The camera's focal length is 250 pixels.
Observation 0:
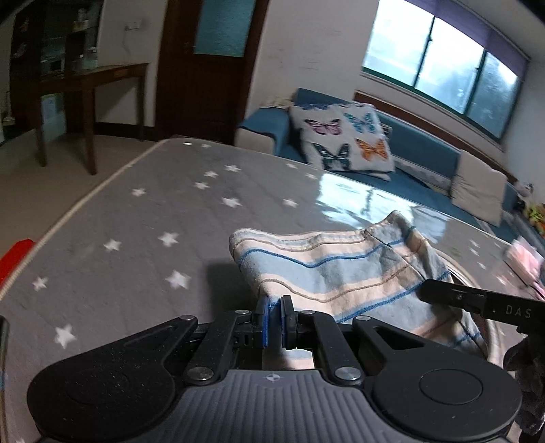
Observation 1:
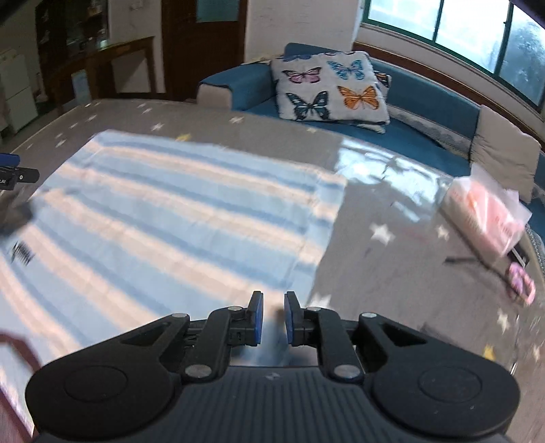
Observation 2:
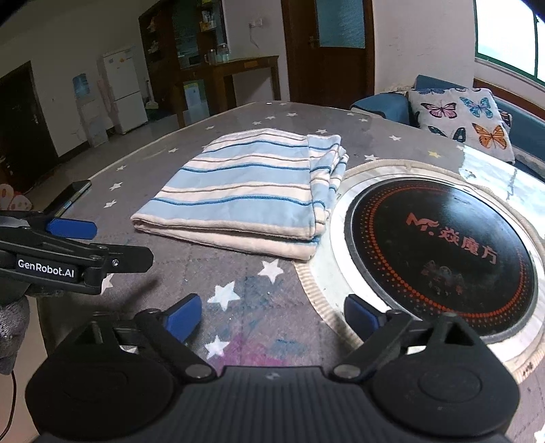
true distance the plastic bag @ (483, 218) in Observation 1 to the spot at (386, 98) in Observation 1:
145 cm
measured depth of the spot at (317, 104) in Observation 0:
146 cm
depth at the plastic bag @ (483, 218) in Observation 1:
24 cm
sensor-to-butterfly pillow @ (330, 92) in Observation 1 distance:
115 cm
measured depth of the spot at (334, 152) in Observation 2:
28 cm
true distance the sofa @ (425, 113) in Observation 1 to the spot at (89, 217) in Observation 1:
176 cm
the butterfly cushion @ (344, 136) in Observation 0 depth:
137 cm
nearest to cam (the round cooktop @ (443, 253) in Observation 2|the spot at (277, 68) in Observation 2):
The round cooktop @ (443, 253) in Observation 2
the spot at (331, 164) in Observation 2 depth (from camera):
26 cm
